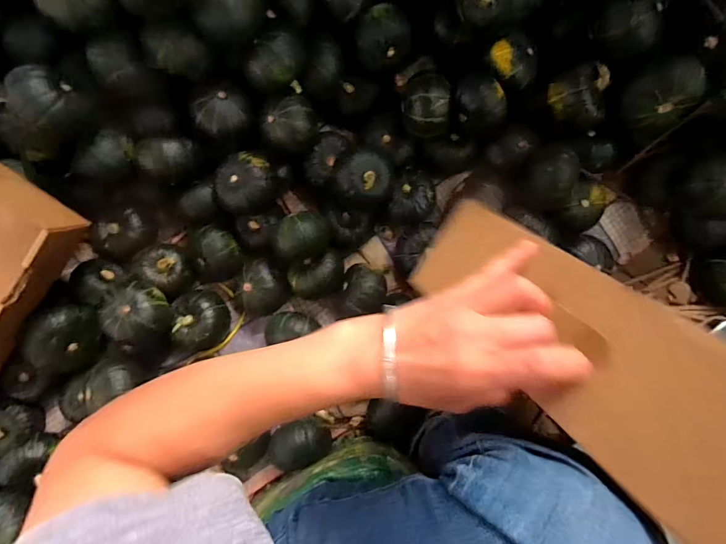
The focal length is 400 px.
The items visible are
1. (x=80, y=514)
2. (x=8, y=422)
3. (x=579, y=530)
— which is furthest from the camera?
(x=8, y=422)

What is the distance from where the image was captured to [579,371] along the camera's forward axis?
0.210 meters

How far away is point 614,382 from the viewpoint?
21.2 centimetres

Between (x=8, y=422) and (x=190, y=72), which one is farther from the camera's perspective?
(x=8, y=422)

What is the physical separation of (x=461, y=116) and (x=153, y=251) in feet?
1.633

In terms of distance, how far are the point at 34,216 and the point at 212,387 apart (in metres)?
0.440

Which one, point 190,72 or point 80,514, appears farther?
point 190,72

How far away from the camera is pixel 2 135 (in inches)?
21.60

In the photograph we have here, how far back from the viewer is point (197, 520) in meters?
0.222

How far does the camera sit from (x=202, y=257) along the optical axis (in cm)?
59.0

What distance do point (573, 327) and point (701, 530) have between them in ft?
0.340

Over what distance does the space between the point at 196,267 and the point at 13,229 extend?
224 millimetres

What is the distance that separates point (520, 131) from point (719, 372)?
0.482 meters

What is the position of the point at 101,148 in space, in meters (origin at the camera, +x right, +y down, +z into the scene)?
(-0.361, -0.171, 0.546)

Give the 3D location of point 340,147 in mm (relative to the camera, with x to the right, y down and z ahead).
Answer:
(-35, -191, 606)

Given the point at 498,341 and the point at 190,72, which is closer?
the point at 498,341

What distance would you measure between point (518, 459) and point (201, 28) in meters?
0.561

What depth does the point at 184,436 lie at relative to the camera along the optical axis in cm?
26.6

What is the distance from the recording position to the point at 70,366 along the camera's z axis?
1.837 feet

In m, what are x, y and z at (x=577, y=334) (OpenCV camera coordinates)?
(0.125, 0.036, 0.232)

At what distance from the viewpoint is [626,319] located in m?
0.219

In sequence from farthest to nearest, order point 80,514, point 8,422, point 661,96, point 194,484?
point 8,422
point 661,96
point 194,484
point 80,514

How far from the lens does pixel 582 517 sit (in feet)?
0.628
